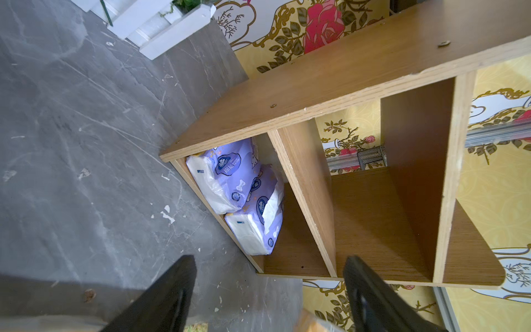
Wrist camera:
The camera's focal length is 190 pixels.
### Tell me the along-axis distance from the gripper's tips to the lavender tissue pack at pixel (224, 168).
about 17.4 centimetres

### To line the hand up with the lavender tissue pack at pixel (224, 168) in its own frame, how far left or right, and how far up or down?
left by 6.2 centimetres, then down by 4.3 centimetres

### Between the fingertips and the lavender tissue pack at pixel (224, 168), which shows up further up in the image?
the lavender tissue pack at pixel (224, 168)

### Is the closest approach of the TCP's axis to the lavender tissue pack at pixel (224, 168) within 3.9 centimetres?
nope

